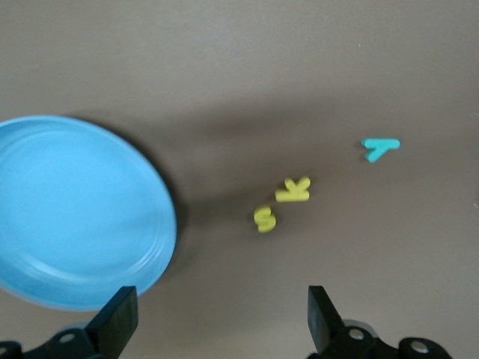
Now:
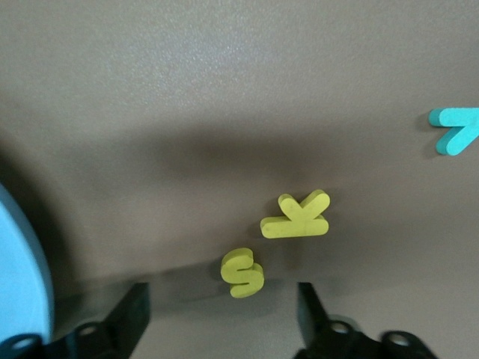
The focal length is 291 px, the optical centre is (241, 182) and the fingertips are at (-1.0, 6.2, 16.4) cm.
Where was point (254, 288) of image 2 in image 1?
[270, 227]
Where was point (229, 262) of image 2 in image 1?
[258, 212]
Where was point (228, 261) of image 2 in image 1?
[258, 212]
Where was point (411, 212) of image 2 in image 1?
[351, 191]
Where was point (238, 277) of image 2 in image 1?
[263, 221]
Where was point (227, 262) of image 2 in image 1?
[258, 212]
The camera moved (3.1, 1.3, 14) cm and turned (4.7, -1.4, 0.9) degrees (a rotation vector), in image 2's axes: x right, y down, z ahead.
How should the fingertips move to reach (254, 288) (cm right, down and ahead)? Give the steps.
Same point in image 1: (270, 227)
Lens distortion: small
Corrected for the turn = (270, 227) rotated by (-4.7, 1.4, -0.9) degrees = (279, 251)
Disparity in y = 251 - 288 = -37 px
Pixels from centre = 251 - 182 = 69 px
Depth = (focal length × move down - pixels from centre × move ahead) / disparity = (291 × 1.3 - 69 × 14) / (-37) = (378.3 - 966) / (-37) = -587.7 / (-37) = 15.9 cm
Right of the camera = (x - centre x) × depth / focal length = (254 - 241) × 15.9 / 291 = 0.7 cm
Down from the camera = (y - centre y) × depth / focal length = (288 - 182) × 15.9 / 291 = 5.8 cm
From the fingertips = (right, down, depth) - fingertips = (0.7, 5.8, 15.9) - (-1.0, 6.2, 16.4) = (1.7, -0.4, -0.5) cm
Would closing now pinch that exact spot? yes
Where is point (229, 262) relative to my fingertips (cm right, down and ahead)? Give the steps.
Same point in image 1: (258, 212)
Lens distortion: small
Corrected for the turn = (258, 212) rotated by (-4.7, 1.4, -0.9) degrees = (266, 236)
Disparity in x = 266 - 229 = 37 px
Pixels from centre = 266 - 241 = 25 px
Depth = (focal length × move right - pixels from centre × move ahead) / disparity = (291 × 3.1 - 25 × 14) / 37 = (902.1 - 350) / 37 = 552.1 / 37 = 14.9 cm
Right of the camera = (x - centre x) × depth / focal length = (229 - 241) × 14.9 / 291 = -0.6 cm
Down from the camera = (y - centre y) × depth / focal length = (262 - 182) × 14.9 / 291 = 4.1 cm
From the fingertips = (right, down, depth) - fingertips = (-0.6, 4.1, 14.9) - (-1.0, 6.2, 16.4) = (0.4, -2.1, -1.5) cm
Would closing now pinch that exact spot? no
